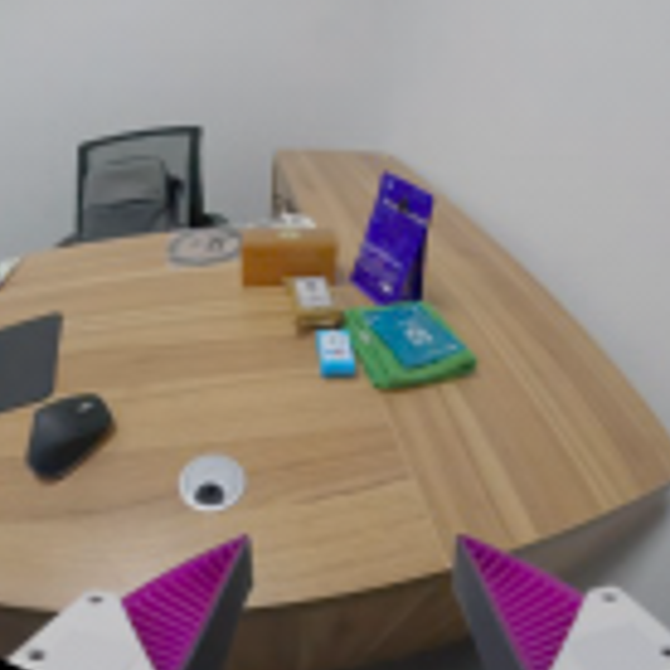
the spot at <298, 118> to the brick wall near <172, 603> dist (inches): brick wall not visible
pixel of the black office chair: <133, 186>
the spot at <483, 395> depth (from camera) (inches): 21.1
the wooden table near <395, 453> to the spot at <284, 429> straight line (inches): 5.0
